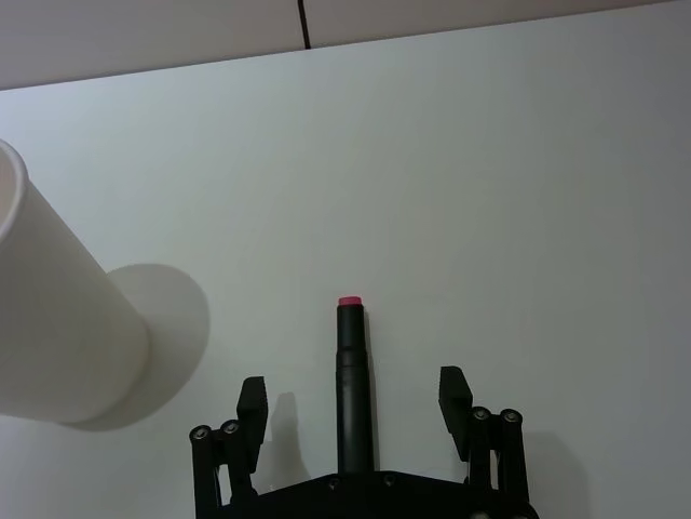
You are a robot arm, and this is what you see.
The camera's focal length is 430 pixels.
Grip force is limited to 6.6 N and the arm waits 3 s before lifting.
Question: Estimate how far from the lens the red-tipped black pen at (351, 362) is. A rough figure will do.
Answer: 21 centimeters.

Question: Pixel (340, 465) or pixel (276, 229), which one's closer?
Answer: Pixel (340, 465).

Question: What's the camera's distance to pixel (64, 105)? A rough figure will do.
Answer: 36 centimeters.

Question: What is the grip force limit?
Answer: The grip force limit is 6.6 N.

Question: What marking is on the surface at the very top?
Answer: A short dark line.

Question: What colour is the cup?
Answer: White.

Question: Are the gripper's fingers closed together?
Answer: No, they're open.

